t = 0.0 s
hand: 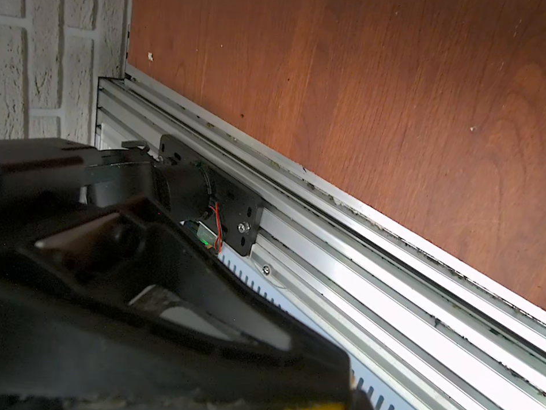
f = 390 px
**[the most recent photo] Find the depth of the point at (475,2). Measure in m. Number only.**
0.247

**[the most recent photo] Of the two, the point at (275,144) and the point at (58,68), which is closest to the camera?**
point at (275,144)

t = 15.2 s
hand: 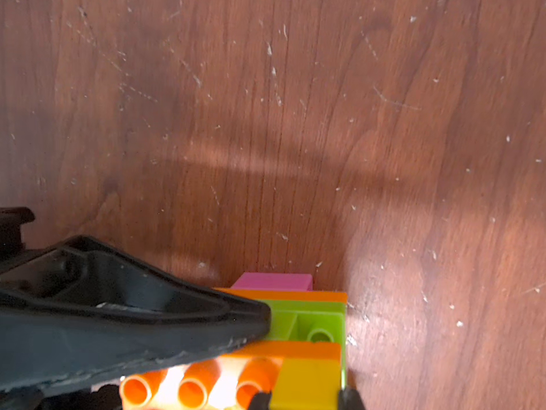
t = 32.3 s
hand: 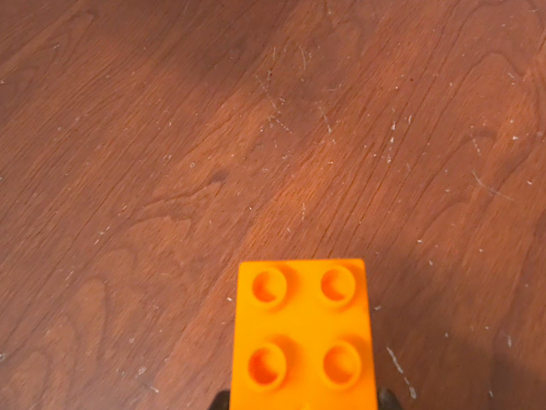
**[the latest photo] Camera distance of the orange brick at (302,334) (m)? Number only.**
0.088

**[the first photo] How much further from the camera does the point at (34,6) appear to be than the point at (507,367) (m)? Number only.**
0.292

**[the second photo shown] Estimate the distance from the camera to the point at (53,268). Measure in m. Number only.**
0.129

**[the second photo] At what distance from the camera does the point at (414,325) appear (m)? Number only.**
0.161

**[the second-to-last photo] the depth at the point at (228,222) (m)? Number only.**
0.171

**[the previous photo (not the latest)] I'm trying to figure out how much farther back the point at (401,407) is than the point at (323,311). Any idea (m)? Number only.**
0.038

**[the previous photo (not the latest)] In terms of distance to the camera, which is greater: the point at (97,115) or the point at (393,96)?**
point at (97,115)

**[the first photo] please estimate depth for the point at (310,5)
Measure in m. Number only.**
0.342

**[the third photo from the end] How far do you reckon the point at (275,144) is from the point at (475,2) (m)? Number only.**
0.210

